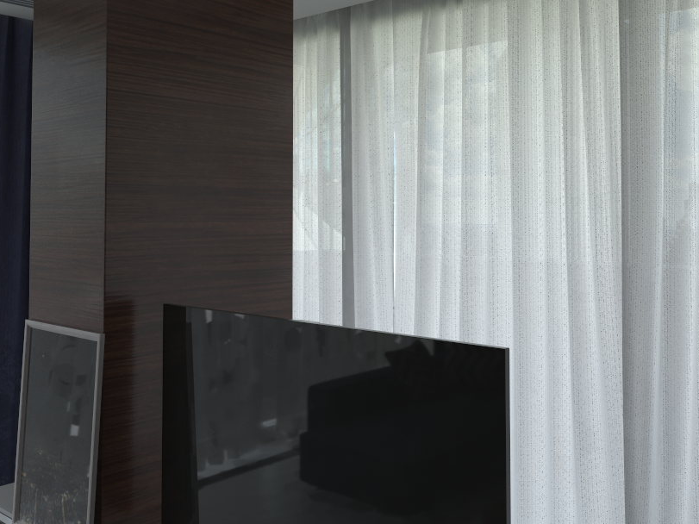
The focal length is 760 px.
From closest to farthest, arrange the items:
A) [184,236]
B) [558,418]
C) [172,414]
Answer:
[172,414] → [184,236] → [558,418]

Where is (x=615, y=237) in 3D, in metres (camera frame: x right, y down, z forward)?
(0.99, -0.09, 2.81)

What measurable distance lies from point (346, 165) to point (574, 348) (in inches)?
55.8

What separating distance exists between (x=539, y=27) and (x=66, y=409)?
2.25 metres

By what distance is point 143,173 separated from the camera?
8.05ft

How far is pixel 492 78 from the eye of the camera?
3.12 meters

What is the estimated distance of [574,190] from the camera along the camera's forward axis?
288cm

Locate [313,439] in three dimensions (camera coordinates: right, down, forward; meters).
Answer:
(-0.09, 0.45, 2.00)

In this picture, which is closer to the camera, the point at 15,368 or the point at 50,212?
the point at 50,212

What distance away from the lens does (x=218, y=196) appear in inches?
106

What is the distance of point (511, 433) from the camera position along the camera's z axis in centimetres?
321

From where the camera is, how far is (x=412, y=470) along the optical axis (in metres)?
1.78

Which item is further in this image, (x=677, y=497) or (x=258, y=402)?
(x=677, y=497)

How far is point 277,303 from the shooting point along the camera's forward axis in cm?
291

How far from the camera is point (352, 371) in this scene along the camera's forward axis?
189 cm

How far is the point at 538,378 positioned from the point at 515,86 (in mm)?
1178

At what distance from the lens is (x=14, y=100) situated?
3771mm

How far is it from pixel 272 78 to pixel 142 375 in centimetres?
117

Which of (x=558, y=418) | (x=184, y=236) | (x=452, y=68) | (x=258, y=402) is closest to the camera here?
(x=258, y=402)

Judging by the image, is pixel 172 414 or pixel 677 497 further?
pixel 677 497

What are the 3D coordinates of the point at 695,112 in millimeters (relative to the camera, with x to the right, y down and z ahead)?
(1211, -521, 2599)

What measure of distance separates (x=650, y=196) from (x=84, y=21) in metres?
2.03

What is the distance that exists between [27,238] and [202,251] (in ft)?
5.65
